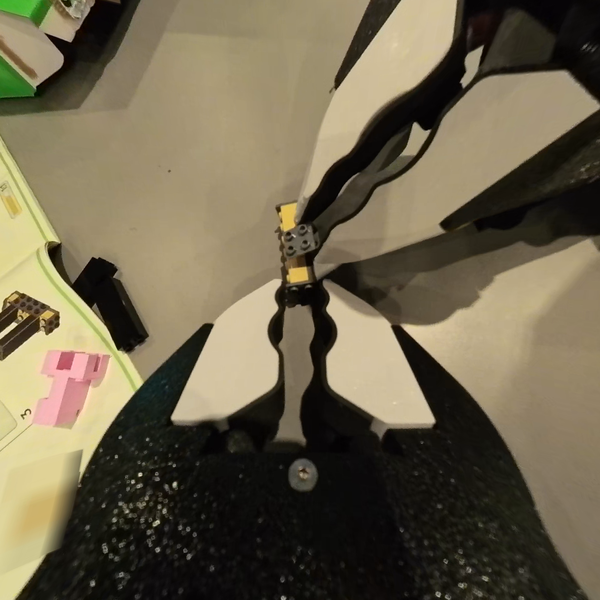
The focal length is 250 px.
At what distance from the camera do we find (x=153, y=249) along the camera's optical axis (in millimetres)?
174

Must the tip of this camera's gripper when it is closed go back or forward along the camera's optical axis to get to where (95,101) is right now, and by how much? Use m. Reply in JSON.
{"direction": "forward", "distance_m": 0.088}

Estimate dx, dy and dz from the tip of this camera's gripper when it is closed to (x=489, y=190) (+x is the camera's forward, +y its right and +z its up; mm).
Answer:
(-70, 56, 23)

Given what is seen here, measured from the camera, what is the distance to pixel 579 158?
6.3cm

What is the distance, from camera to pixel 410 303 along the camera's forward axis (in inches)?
5.41

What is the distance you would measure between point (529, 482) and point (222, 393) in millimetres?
136

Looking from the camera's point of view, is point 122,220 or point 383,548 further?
point 122,220

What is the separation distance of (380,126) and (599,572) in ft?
0.62

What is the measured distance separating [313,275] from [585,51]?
0.346 ft

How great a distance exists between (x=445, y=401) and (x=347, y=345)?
32mm

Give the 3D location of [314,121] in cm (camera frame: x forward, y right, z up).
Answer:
(18.5, 1.0, 13.1)

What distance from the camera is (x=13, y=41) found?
0.703 ft

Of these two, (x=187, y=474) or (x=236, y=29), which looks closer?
(x=187, y=474)

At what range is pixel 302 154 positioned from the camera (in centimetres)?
17.8

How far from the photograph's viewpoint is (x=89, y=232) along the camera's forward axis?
7.39 inches

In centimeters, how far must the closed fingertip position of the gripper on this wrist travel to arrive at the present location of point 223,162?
11.8

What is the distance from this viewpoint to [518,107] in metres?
0.07

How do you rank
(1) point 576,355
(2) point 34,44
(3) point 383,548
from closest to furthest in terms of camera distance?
(3) point 383,548 → (1) point 576,355 → (2) point 34,44

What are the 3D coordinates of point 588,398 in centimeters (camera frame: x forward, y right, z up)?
(11.3, 13.0, -4.4)

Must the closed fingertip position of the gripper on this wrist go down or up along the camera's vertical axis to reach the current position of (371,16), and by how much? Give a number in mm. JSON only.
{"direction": "up", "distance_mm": 90}

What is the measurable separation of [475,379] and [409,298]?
4.9cm

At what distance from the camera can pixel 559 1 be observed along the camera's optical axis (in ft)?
0.21

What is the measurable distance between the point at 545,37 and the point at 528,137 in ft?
0.10

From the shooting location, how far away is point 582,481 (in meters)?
0.10

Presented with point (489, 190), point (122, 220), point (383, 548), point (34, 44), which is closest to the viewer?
point (383, 548)

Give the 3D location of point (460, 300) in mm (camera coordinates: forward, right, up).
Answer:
(134, 85, 0)

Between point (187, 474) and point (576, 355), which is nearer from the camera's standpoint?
point (187, 474)
